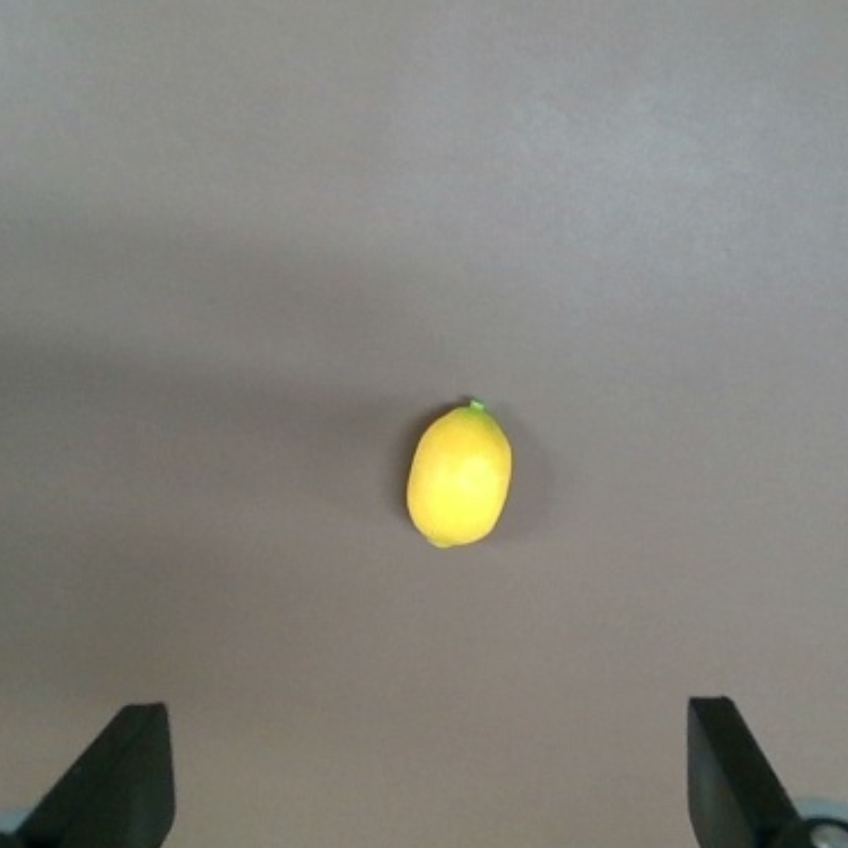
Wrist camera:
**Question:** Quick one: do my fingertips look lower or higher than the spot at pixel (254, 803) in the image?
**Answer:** higher

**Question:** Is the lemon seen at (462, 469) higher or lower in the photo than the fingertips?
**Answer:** higher

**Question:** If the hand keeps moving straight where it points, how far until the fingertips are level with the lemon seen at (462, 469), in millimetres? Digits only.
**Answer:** 354

